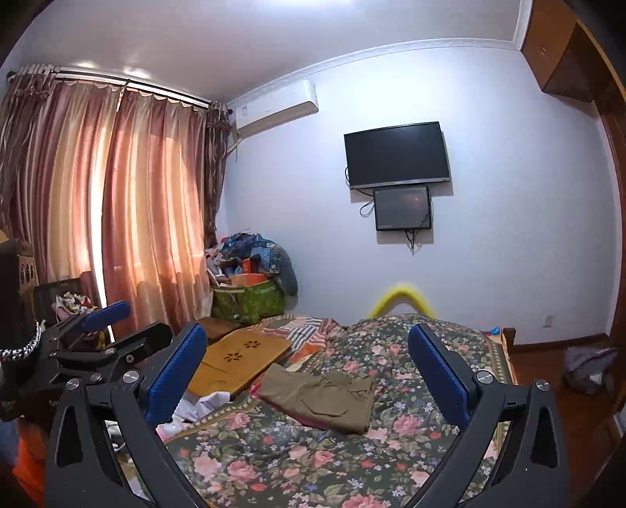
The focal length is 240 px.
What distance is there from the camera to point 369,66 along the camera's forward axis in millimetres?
1483

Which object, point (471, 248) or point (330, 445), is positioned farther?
point (471, 248)

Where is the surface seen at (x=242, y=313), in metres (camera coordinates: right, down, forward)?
(-0.492, 0.416, 1.793)

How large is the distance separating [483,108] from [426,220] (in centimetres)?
102.6

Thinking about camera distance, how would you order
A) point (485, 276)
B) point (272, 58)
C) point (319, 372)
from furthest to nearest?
point (272, 58), point (485, 276), point (319, 372)

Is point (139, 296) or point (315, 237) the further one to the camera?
point (315, 237)

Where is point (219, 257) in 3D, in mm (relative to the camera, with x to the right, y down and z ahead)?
(-757, -15, 2019)

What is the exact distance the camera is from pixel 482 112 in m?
1.147

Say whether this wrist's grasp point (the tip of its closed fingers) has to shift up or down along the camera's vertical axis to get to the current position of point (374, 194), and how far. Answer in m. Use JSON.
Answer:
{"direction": "up", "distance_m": 0.490}

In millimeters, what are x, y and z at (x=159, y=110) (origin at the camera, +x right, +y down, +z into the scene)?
(-1349, -1370, 1595)

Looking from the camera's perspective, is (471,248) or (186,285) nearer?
(471,248)

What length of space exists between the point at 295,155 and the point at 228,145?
2.843 ft

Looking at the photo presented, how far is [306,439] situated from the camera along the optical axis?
1.368 ft

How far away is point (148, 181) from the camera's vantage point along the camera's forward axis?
61.13 inches

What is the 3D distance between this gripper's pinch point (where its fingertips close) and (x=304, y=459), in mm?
425

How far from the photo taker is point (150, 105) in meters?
1.486

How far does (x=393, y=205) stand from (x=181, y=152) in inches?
73.04

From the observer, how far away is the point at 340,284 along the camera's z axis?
1.887 meters

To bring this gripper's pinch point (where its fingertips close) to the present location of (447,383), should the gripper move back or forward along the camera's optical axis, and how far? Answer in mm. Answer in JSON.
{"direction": "back", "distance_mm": 45}

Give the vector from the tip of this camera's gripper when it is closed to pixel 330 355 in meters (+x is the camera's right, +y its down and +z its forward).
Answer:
(0.091, 0.332, 0.741)

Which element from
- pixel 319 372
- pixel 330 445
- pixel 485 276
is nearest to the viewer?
pixel 330 445

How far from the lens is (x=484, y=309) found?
1359 millimetres

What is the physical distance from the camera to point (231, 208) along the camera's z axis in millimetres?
2360

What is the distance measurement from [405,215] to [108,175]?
84.36 inches

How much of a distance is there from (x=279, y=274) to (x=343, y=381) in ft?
4.694

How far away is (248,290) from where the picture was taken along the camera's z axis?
1.764 meters

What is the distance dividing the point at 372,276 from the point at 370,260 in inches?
4.68
